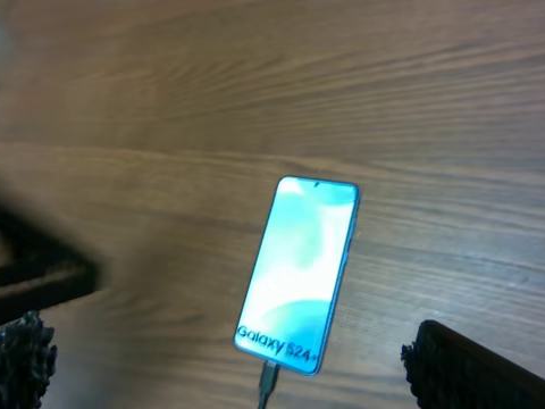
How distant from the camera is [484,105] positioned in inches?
12.39

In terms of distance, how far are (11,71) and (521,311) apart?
80.5 centimetres

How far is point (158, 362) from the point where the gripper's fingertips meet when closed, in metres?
0.28

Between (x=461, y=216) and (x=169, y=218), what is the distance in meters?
0.27

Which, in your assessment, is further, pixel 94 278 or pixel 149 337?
pixel 149 337

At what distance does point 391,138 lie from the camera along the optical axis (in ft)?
1.09

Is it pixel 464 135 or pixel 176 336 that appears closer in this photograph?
pixel 464 135

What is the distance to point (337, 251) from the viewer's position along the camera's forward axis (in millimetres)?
305

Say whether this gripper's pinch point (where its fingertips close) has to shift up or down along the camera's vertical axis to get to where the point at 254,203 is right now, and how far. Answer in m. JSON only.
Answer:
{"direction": "up", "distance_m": 0.035}

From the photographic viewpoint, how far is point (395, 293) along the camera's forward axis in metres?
0.29

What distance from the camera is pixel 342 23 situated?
0.40 meters

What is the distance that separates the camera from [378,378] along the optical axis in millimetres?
273

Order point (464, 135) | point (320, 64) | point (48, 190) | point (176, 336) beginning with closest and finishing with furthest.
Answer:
1. point (464, 135)
2. point (176, 336)
3. point (320, 64)
4. point (48, 190)

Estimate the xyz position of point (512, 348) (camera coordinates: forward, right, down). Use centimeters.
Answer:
(25.4, 15.5, 9.4)

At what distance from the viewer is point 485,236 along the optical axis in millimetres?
282

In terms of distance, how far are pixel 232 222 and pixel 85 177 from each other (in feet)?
0.75

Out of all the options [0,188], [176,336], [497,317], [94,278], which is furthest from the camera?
[0,188]

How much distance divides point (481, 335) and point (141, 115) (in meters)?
0.42

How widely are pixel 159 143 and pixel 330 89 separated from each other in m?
0.20

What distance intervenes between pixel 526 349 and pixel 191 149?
33.6cm

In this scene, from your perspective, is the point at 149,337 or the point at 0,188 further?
the point at 0,188

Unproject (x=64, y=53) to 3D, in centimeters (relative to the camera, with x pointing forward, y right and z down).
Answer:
(58.0, -34.8, -25.2)

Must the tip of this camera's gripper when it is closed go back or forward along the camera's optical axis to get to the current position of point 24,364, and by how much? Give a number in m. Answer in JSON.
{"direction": "back", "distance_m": 0.019}

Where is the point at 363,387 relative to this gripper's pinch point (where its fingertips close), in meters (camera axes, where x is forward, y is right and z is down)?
(0.179, 0.075, 0.098)

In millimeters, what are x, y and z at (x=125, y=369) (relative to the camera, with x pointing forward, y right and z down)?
(344, -142, 160)

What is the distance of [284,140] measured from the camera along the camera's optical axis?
0.37 meters

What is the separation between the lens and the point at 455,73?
0.33 meters
